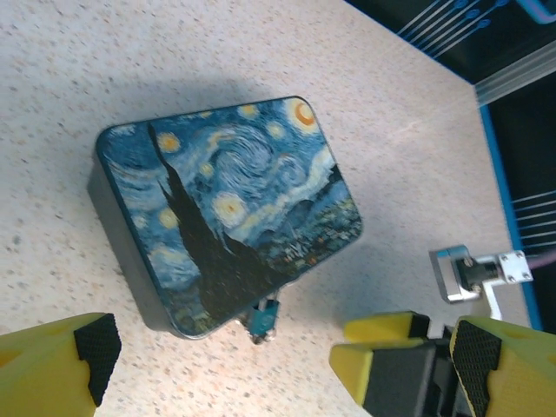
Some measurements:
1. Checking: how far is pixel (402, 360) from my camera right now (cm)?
20.3 cm
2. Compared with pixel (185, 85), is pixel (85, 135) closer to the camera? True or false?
true
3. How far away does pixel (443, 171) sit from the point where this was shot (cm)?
53.9 cm
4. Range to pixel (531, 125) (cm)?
66.6 cm
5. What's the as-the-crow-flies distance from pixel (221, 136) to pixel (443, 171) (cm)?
43.5 cm
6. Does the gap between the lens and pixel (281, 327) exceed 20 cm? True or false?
true
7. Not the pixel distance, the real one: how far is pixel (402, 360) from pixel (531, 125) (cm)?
68.1 cm
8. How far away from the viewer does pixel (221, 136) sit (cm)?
22.7 cm
